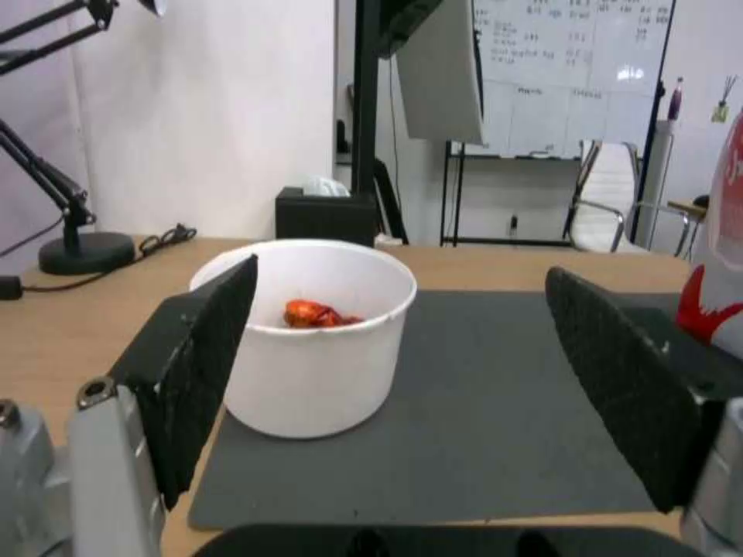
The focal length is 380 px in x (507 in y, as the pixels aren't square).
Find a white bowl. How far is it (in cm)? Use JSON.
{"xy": [300, 381], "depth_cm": 31.5}
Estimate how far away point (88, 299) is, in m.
0.563
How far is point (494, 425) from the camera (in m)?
0.375
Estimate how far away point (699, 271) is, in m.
0.539
